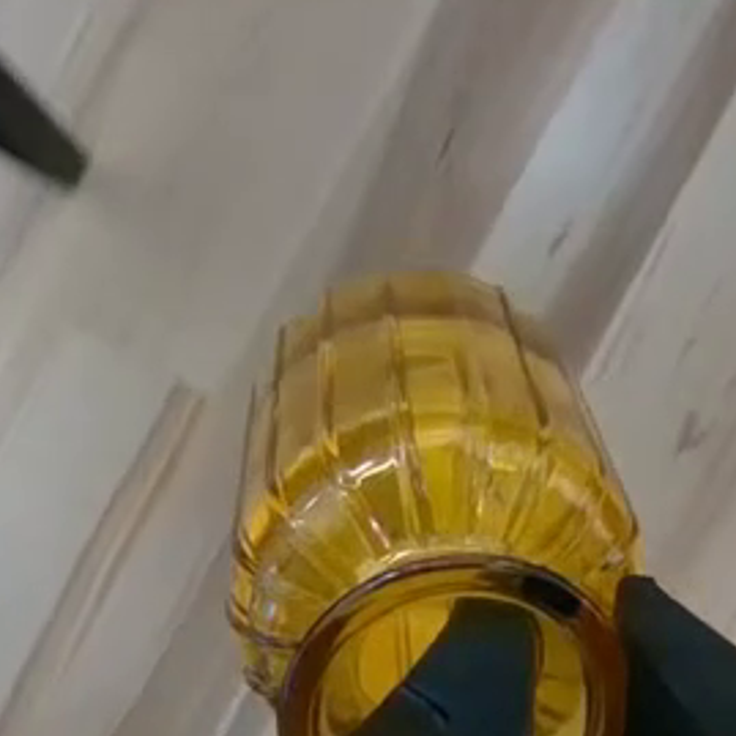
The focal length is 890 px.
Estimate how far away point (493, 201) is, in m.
0.254
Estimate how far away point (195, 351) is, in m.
0.243
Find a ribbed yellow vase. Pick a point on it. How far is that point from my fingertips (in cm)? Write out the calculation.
Where the fingertips would meet: pixel (580, 620), depth ≈ 11.0 cm
Ribbed yellow vase: pixel (433, 496), depth ≈ 10.2 cm
Ahead = object depth - fingertip depth = 10.2 - 11.0 = -0.8 cm
Right of the fingertips ≈ -1.7 cm
Down from the fingertips ≈ -1.5 cm
Straight-line distance = √(ahead² + right² + down²) = √((-0.8)² + (-1.7)² + (-1.5)²) = 2.4 cm
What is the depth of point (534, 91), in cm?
25.4
